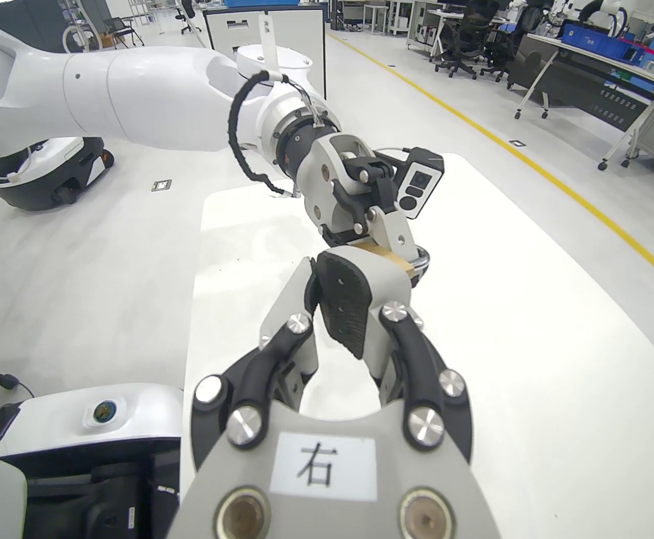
I want to know how far pixel (467, 145) is from the camera. Answer in cm.
208.1

Tell me how far into the scene pixel (453, 30) sits, measured from the camera. Answer in cm.
320.7

Which is farther away in this picture, pixel (603, 296) or pixel (259, 427)?
pixel (603, 296)

Determine whether pixel (387, 422) is positioned at a distance of less than 3 centimeters from the camera. Write 1 for yes and 0 for no.
0

Check if pixel (479, 457) is closer to camera than pixel (401, 129). Write 1 for yes and 0 for no.
1

